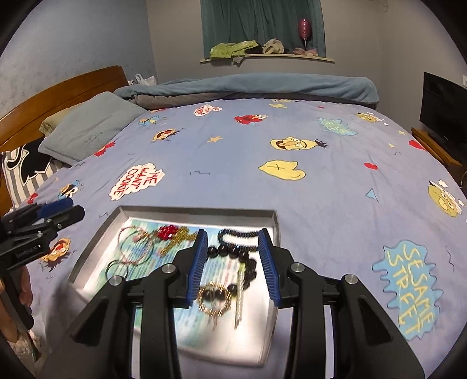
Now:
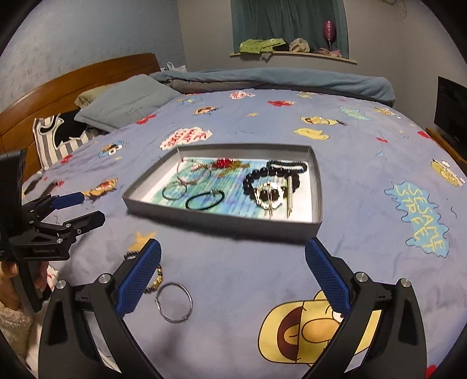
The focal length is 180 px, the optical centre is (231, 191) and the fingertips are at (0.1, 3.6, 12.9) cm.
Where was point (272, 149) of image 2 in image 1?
[225, 214]
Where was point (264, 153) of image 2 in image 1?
[215, 219]
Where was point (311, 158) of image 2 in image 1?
[275, 225]
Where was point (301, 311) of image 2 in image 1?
out of view
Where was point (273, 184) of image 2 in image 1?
[219, 280]
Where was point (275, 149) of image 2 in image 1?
[228, 215]
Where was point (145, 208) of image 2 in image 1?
[83, 307]
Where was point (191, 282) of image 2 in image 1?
out of view
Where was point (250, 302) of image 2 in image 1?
out of view
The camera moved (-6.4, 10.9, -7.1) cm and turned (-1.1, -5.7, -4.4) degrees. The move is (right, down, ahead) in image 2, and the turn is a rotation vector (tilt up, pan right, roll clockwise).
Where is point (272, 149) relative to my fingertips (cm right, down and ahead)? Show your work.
Same point in image 1: (225, 214)
Lens distortion: small
Without the rotation = (225, 214) rotated by (1.1, 5.7, 4.4) degrees = (241, 211)
Disparity in y = 211 − 149 = 62 px
Pixels from centre = 211 − 191 = 20 px
Depth = (focal length × move down − pixels from centre × move ahead) ÷ disparity = (180 × 10.9 − 20 × (-7.1)) ÷ 62 = (1962 − (-142)) ÷ 62 = 2104 ÷ 62 = 33.9 cm
Right of the camera ≈ 8.1 cm
Down from the camera ≈ -8.2 cm
From the fingertips = (right, down, depth) − fingertips = (8.1, -8.2, 33.9) − (0.1, 3.6, 12.9) = (8.0, -11.8, 21.0) cm
Would closing now pinch that exact spot? no
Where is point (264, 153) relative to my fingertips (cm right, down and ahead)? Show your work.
Same point in image 1: (215, 219)
Lens distortion: small
Without the rotation = (215, 219) rotated by (1.1, 5.7, 4.4) degrees = (231, 215)
Disparity in y = 215 − 153 = 62 px
Pixels from centre = 215 − 191 = 24 px
Depth = (focal length × move down − pixels from centre × move ahead) ÷ disparity = (180 × 10.9 − 24 × (-7.1)) ÷ 62 = (1962 − (-170.4)) ÷ 62 = 2132.4 ÷ 62 = 34.4 cm
Right of the camera ≈ 6.5 cm
Down from the camera ≈ -7.4 cm
From the fingertips = (right, down, depth) − fingertips = (6.5, -7.4, 34.4) − (0.1, 3.6, 12.9) = (6.4, -11.0, 21.5) cm
Would closing now pinch that exact spot? no
